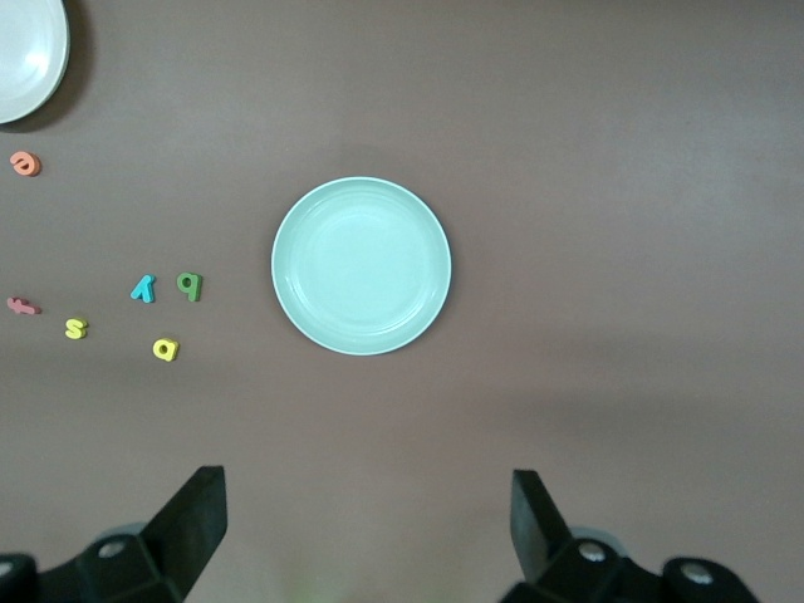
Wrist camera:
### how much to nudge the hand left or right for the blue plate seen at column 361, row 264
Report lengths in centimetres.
left 3.6 cm

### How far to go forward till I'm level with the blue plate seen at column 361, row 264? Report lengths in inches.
15.8 in

